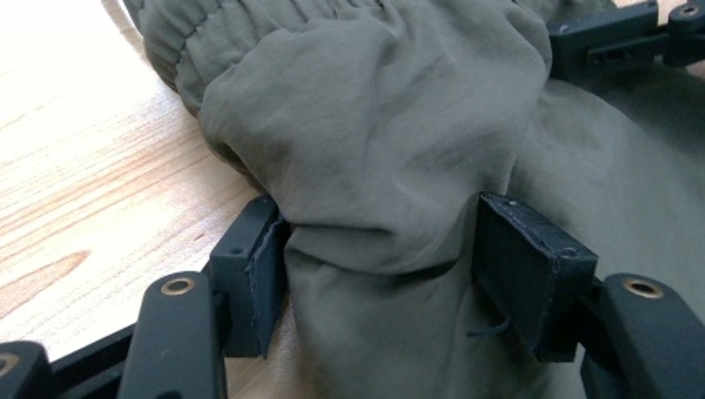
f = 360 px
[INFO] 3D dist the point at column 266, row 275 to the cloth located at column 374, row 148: 4 cm
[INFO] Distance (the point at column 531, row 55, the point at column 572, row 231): 5 cm
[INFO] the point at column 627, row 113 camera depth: 16 cm
